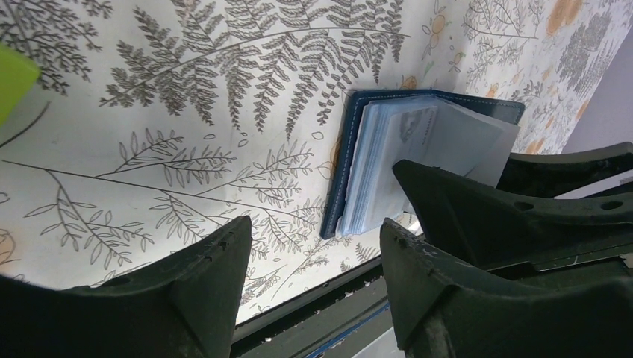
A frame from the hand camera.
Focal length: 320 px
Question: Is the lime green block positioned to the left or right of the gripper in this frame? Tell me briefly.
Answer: My answer: left.

